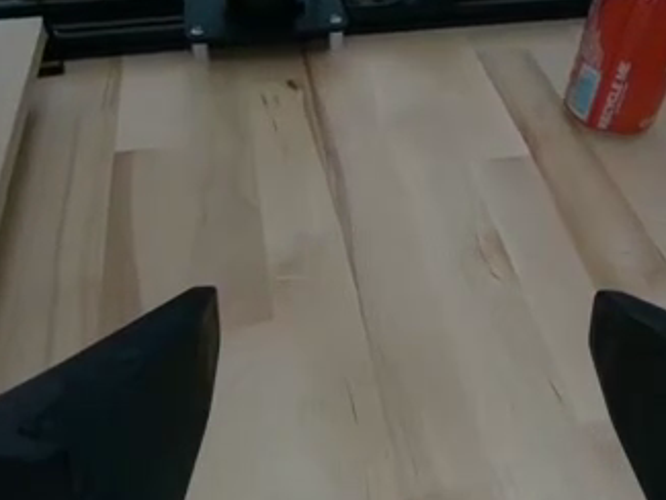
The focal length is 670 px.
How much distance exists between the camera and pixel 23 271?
1.252 ft

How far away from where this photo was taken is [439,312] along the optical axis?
360 mm

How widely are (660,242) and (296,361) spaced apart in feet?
0.753

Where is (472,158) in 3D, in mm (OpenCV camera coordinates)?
(94, -62, 442)

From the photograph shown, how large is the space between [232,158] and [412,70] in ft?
0.541

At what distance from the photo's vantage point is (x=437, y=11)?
53.8 cm

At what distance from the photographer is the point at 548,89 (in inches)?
19.36

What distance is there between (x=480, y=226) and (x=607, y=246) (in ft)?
0.250

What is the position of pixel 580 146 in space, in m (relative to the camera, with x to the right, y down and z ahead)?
(0.172, -0.072, 0.449)

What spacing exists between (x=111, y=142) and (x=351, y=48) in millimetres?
202

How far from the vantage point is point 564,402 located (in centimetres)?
32.5

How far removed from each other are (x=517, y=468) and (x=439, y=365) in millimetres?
62

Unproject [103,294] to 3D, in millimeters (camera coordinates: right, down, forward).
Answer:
(-125, 24, 371)

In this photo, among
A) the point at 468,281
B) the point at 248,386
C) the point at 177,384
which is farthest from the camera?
the point at 468,281

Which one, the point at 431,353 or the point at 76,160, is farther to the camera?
the point at 76,160

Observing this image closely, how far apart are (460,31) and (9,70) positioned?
0.343m

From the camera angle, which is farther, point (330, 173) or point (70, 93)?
point (70, 93)

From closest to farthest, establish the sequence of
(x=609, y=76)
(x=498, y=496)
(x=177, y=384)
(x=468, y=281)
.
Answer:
1. (x=177, y=384)
2. (x=498, y=496)
3. (x=468, y=281)
4. (x=609, y=76)

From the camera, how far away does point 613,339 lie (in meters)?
0.100

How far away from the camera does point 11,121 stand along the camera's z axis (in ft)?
1.313

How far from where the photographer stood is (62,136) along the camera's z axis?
0.458 m

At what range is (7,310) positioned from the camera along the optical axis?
36.5cm

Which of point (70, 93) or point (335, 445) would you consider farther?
point (70, 93)
